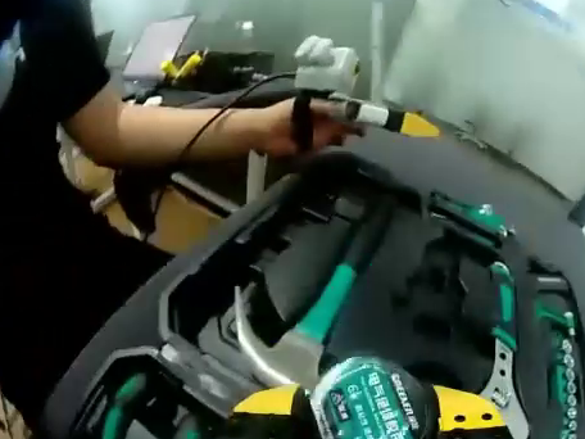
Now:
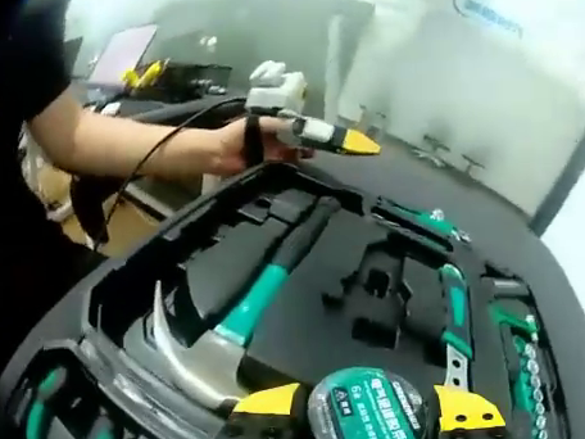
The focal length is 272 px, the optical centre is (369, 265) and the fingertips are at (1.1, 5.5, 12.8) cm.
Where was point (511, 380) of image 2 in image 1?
[548, 373]
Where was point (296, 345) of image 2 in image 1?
[369, 342]
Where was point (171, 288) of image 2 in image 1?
[244, 288]
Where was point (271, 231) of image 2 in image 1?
[337, 231]
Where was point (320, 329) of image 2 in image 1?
[389, 326]
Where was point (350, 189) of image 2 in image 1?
[410, 189]
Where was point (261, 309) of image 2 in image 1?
[336, 309]
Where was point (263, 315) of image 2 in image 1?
[338, 313]
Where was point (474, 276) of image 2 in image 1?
[520, 272]
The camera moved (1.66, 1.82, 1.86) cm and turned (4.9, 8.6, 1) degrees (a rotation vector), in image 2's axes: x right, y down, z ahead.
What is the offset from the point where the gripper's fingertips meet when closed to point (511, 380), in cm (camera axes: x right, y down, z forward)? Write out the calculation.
Same point in image 1: (548, 373)
Lens distortion: too large to triangulate
Estimated depth ≈ 19.6 cm
Right of the camera ≈ 12.2 cm
Down from the camera ≈ 9.9 cm
From the fingertips = (right, down, depth) − fingertips = (12.2, 9.9, 19.6) − (1.1, 5.5, 12.8) = (11.1, 4.4, 6.8) cm
Between the fingers? no
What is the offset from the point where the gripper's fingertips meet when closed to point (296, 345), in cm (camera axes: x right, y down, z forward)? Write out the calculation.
Same point in image 1: (369, 342)
Lens distortion: too large to triangulate
Estimated depth ≈ 14.0 cm
Right of the camera ≈ -3.9 cm
Down from the camera ≈ 4.4 cm
From the fingertips = (right, down, depth) − fingertips = (-3.9, 4.4, 14.0) − (1.1, 5.5, 12.8) = (-5.0, -1.1, 1.2) cm
Between the fingers? no
